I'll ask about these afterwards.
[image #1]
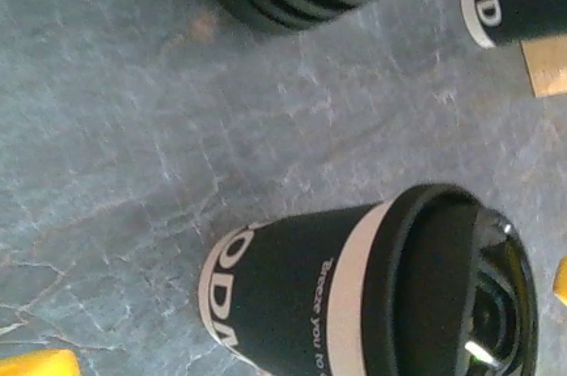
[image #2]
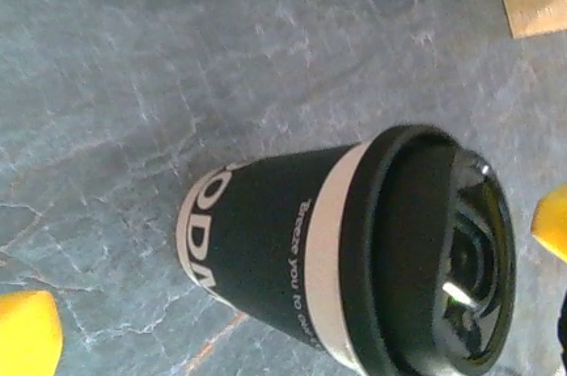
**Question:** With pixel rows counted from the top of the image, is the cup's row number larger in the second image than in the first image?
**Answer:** no

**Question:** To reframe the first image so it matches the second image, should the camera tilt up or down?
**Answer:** down

